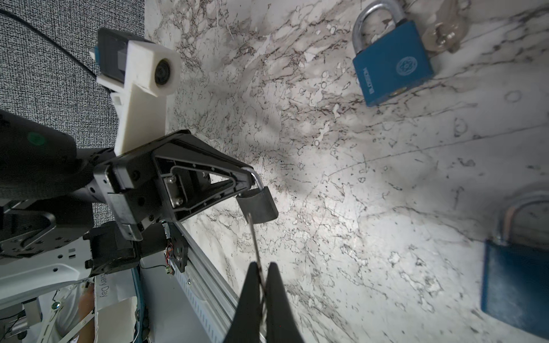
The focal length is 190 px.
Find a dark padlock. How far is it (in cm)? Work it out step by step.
Position in the image: (257, 204)
Endpoints: (238, 202), (268, 189)
Span in the image = √((268 − 238)² + (202 − 189)²) = 33 px
Physical span ≈ 3.0 cm
Distance = focal length × physical span / span in the image = 190 × 3.0 / 33 = 17.3 cm
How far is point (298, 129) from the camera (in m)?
0.188
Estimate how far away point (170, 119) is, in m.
0.429
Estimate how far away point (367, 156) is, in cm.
14.4
